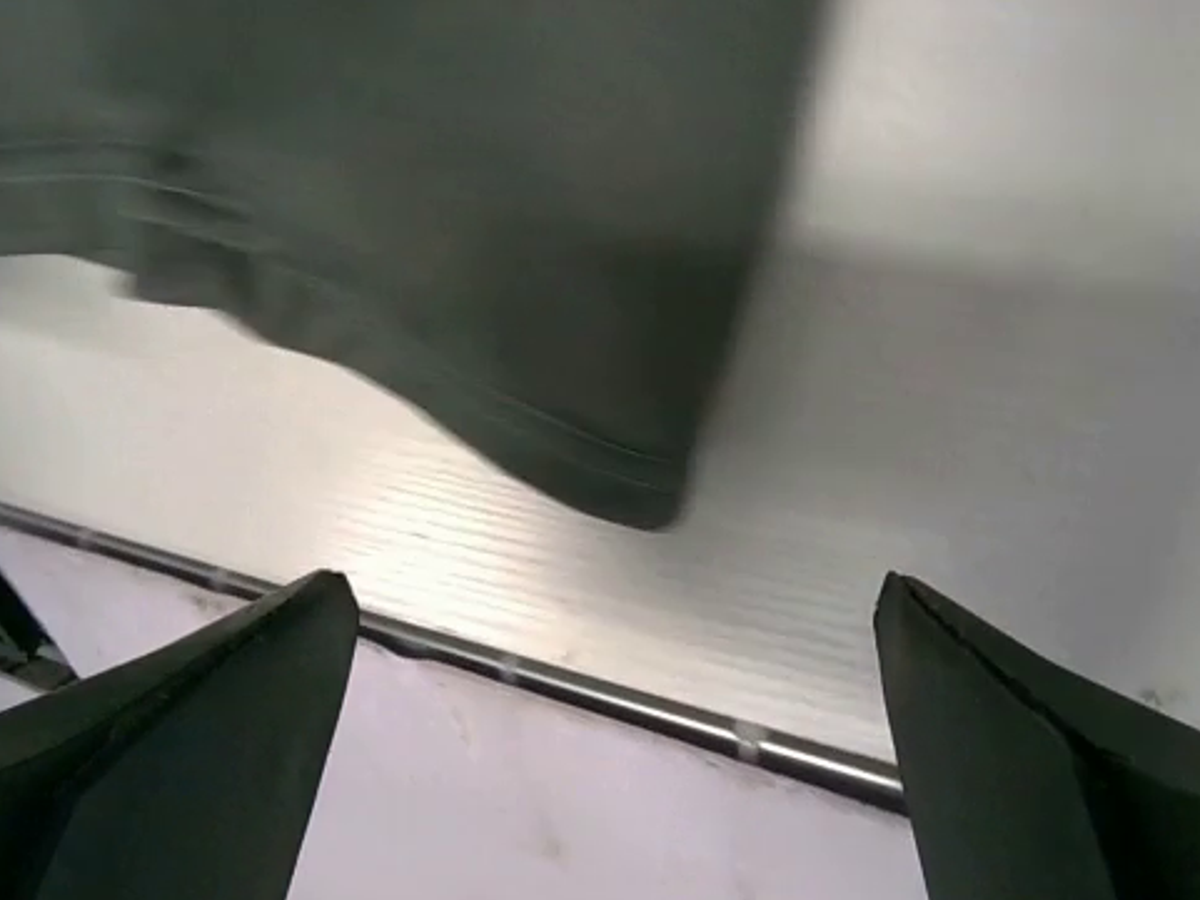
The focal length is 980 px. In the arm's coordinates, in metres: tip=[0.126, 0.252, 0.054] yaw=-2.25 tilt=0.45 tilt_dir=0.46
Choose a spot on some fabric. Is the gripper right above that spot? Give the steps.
Fabric: pixel (447, 128)
Spot straight below the gripper: (710, 454)
Gap right in the image ~ -0.045 m
Gap up in the image ~ 0.054 m
Image right, in the arm's axes = (cos(yaw), sin(yaw)) = (cos(-2.25), sin(-2.25)) = (-0.628, -0.778)
Image up, in the arm's axes = (-sin(yaw), cos(yaw)) = (0.778, -0.628)
Move = gap right * image right + gap up * image up = -0.045 * (-0.628, -0.778) + 0.054 * (0.778, -0.628) = (0.070, 0.001) m
Goal = tip + move = (0.126, 0.252) + (0.070, 0.001) = (0.196, 0.253) m
Length of the move = sqrt(0.070**2 + 0.001**2) = 0.070 m
Lined up (within 0.02 m)? 0.070 >= 0.02, so no
